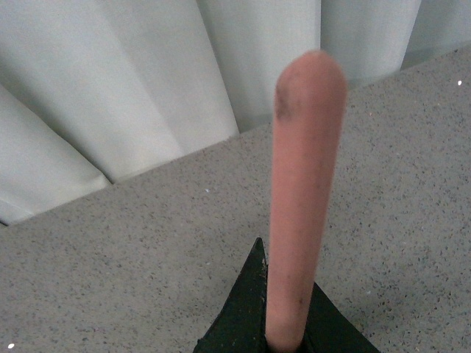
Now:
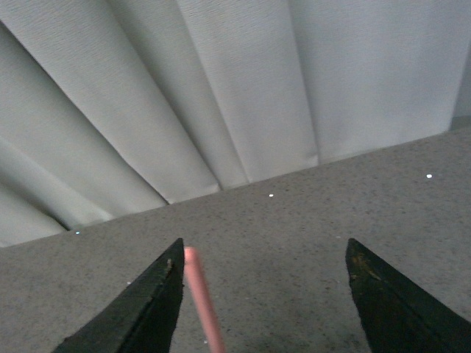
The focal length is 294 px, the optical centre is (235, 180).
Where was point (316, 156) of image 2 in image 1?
[98, 178]
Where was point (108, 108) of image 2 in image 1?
out of view
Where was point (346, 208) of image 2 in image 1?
[121, 237]
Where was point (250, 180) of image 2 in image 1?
[29, 213]
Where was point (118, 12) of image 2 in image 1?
out of view
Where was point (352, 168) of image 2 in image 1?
[136, 188]
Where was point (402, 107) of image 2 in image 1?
[162, 119]
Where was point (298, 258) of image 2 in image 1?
[61, 306]
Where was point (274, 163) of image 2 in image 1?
[45, 193]
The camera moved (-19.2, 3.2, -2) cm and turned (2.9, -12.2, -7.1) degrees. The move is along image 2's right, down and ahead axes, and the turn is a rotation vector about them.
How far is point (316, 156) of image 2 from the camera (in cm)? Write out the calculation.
Same point in image 1: (98, 178)
Lens distortion: small
Corrected for the turn = (98, 178) rotated by (-2.9, 12.2, 7.1) degrees = (168, 180)
Parallax in x = 168 - 316 = -148 px
Pixels from centre = 168 - 235 = -67 px
Depth = (focal length * move right - pixels from centre * move ahead) / parallax = (294 * (-19.2) - (-67) * (-2)) / (-148) = (-5644.8 - 134) / (-148) = -5778.8 / (-148) = 39.0 cm
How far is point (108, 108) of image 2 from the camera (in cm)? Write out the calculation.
Same point in image 1: out of view, so can't triangulate
Depth ≈ 27.5 cm
